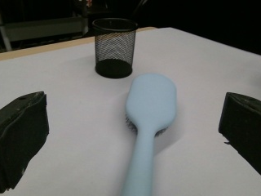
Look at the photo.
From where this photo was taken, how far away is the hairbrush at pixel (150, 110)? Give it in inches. 9.2
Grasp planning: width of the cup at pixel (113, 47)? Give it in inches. 3.0
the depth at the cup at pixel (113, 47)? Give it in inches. 12.9
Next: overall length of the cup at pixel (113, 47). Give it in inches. 5.0
